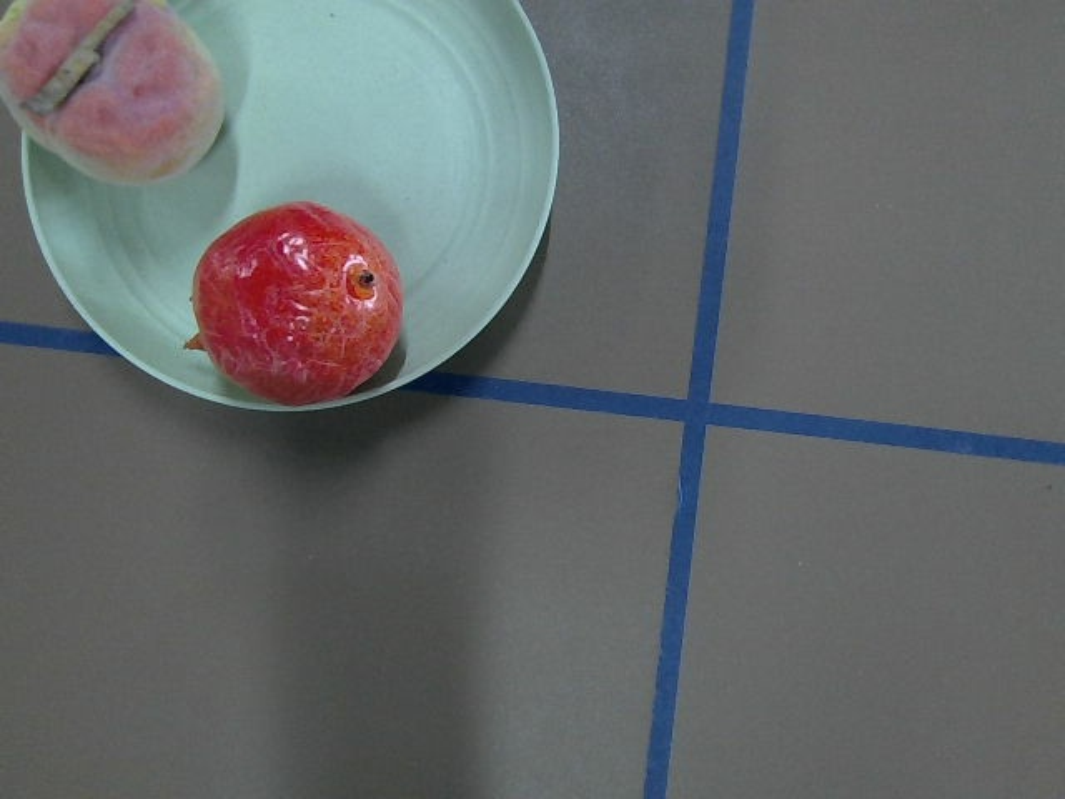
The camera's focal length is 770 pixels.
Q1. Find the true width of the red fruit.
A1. Approximately 7.8 centimetres.

